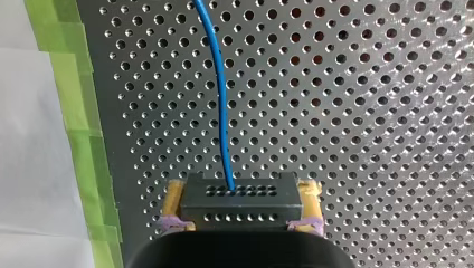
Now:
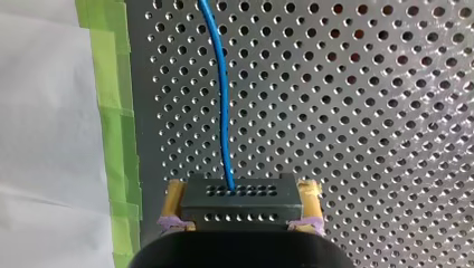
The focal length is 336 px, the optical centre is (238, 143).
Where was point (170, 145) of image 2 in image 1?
[143, 162]
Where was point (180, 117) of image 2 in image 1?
[150, 133]
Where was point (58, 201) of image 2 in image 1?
[34, 230]
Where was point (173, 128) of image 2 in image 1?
[145, 145]
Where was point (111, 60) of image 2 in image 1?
[73, 82]
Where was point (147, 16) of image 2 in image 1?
[106, 34]
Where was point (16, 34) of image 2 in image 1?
out of view
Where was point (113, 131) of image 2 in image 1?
[83, 153]
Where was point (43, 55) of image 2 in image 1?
[2, 82]
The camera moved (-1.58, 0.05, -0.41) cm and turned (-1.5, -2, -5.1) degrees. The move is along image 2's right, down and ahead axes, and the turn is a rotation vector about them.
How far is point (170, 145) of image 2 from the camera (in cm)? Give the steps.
In image 1: (143, 162)
Lens distortion: small
Without the rotation = (143, 162) rotated by (1.5, 2, 5.1) degrees = (155, 145)
Shift in x = 155 - 170 = -15 px
Pixels from centre = 155 - 238 = -83 px
Depth = (focal length × move right - pixels from centre × move ahead) / shift = (336 × (-1.58) - (-83) × (-0.41)) / (-15) = (-530.88 - 34.03) / (-15) = -564.91 / (-15) = 37.7 cm
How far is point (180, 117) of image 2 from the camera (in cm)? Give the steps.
In image 1: (150, 133)
Lens distortion: small
Without the rotation = (150, 133) rotated by (1.5, 2, 5.1) degrees = (164, 117)
Shift in x = 164 - 180 = -16 px
Pixels from centre = 164 - 238 = -74 px
Depth = (focal length × move right - pixels from centre × move ahead) / shift = (336 × (-1.58) - (-74) × (-0.41)) / (-16) = (-530.88 - 30.34) / (-16) = -561.22 / (-16) = 35.1 cm
